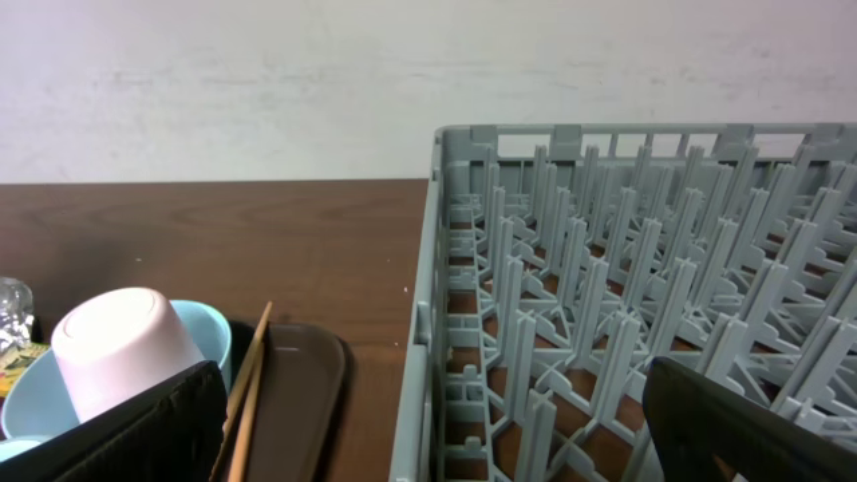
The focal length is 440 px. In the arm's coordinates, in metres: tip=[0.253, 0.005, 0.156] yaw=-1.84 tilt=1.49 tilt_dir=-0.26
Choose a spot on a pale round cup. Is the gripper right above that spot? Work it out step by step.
Pale round cup: at (123, 346)
Going straight down, the gripper lands: below the picture
Gap right in the picture: about -0.163 m
Gap up in the picture: about 0.102 m
Picture right, in the arm's axes = (cos(yaw), sin(yaw)) = (cos(-1.84), sin(-1.84)) = (-0.266, -0.964)
Picture up, in the arm's axes = (-sin(yaw), cos(yaw)) = (0.964, -0.266)
Move = gap right * picture right + gap up * picture up = -0.163 * (-0.266, -0.964) + 0.102 * (0.964, -0.266) = (0.142, 0.130) m
Goal = tip + move = (0.253, 0.005) + (0.142, 0.130) = (0.395, 0.135) m
Length of the move = sqrt(0.142^2 + 0.130^2) = 0.193 m
Lined up (within 0.02 m)? 0.193 >= 0.02, so no
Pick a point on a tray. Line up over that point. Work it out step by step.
Tray: at (304, 352)
Going straight down, the gripper lands: below the picture
Gap right in the picture: about -0.102 m
Gap up in the picture: about 0.180 m
Picture right, in the arm's axes = (cos(yaw), sin(yaw)) = (cos(-1.84), sin(-1.84)) = (-0.266, -0.964)
Picture up, in the arm's axes = (-sin(yaw), cos(yaw)) = (0.964, -0.266)
Move = gap right * picture right + gap up * picture up = -0.102 * (-0.266, -0.964) + 0.180 * (0.964, -0.266) = (0.201, 0.050) m
Goal = tip + move = (0.253, 0.005) + (0.201, 0.050) = (0.454, 0.055) m
Length of the move = sqrt(0.201^2 + 0.050^2) = 0.207 m
Lined up before the move (within 0.02 m)? 0.207 >= 0.02, so no
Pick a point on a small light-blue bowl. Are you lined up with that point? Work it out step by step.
Small light-blue bowl: at (40, 415)
Going straight down, the gripper lands: below the picture
Gap right in the picture: about -0.234 m
Gap up in the picture: about 0.104 m
Picture right, in the arm's axes = (cos(yaw), sin(yaw)) = (cos(-1.84), sin(-1.84)) = (-0.266, -0.964)
Picture up, in the arm's axes = (-sin(yaw), cos(yaw)) = (0.964, -0.266)
Move = gap right * picture right + gap up * picture up = -0.234 * (-0.266, -0.964) + 0.104 * (0.964, -0.266) = (0.163, 0.198) m
Goal = tip + move = (0.253, 0.005) + (0.163, 0.198) = (0.416, 0.203) m
Length of the move = sqrt(0.163^2 + 0.198^2) = 0.256 m
Lined up (within 0.02 m)? 0.256 >= 0.02, so no
